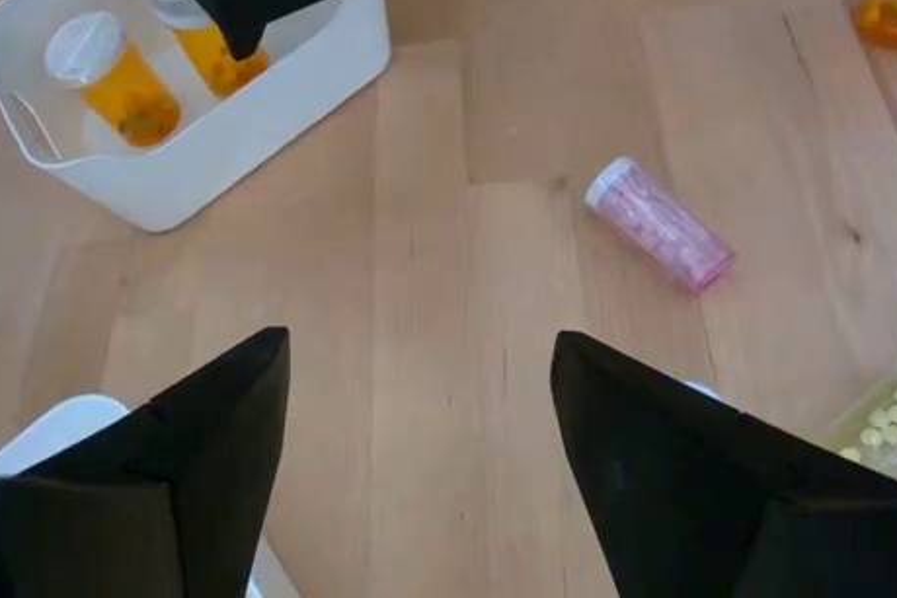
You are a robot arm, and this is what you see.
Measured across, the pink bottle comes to 0.025 m.
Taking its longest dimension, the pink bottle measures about 0.063 m.
